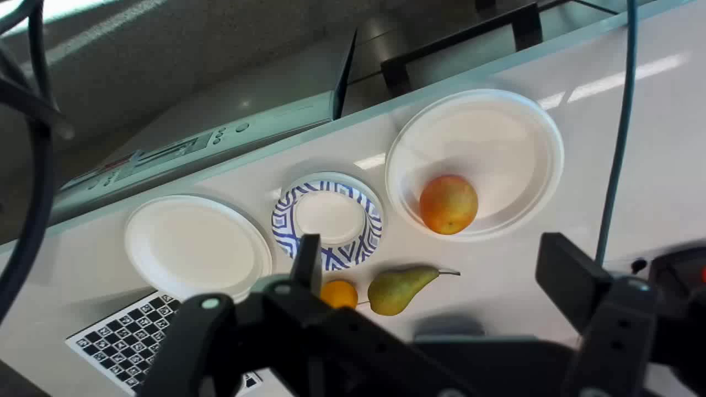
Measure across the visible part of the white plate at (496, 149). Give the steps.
Real size ≈ 22.2 cm
Edge pixels: (385, 180), (564, 150)
Size in the image = sqrt((564 - 385)^2 + (180 - 150)^2) = 181 px
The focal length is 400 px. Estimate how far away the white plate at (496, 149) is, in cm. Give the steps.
Depth = focal length * real size / size in the image = 400 * 22.2 / 181 = 49.1 cm
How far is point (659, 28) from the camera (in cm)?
43.2
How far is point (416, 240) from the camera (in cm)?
60.7
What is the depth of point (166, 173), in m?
0.596
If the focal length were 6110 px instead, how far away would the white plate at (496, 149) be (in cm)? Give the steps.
Depth = focal length * real size / size in the image = 6110 * 22.2 / 181 = 749.4 cm
